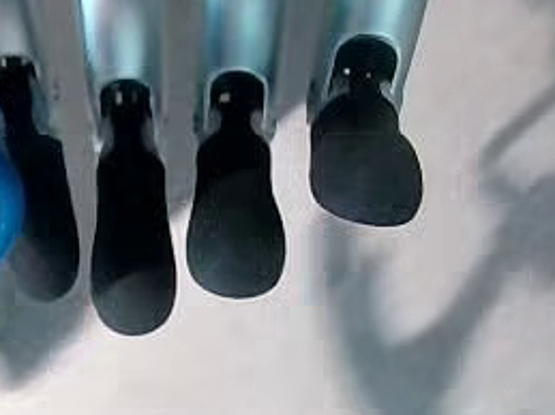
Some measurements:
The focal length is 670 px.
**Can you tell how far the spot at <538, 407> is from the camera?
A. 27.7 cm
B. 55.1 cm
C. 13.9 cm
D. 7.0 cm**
A

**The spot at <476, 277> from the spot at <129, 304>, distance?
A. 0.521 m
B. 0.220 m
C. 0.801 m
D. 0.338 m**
B

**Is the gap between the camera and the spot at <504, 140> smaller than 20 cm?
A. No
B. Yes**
A

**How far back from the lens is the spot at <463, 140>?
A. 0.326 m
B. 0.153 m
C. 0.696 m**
A

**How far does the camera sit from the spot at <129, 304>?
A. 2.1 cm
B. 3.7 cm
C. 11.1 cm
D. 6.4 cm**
C

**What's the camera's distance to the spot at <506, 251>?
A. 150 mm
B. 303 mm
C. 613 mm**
B

